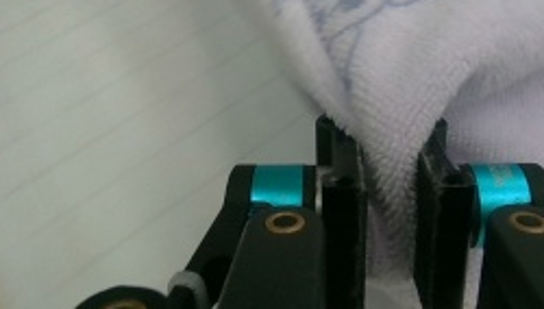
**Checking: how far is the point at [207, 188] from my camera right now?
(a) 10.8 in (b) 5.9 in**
b

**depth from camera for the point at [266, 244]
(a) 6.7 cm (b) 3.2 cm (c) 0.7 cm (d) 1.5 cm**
a

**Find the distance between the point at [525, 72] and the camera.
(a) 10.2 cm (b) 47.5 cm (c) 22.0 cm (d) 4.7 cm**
a

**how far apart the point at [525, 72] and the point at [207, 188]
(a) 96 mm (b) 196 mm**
a

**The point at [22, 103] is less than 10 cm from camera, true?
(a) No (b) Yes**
a

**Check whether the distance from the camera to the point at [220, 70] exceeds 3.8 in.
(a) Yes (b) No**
a

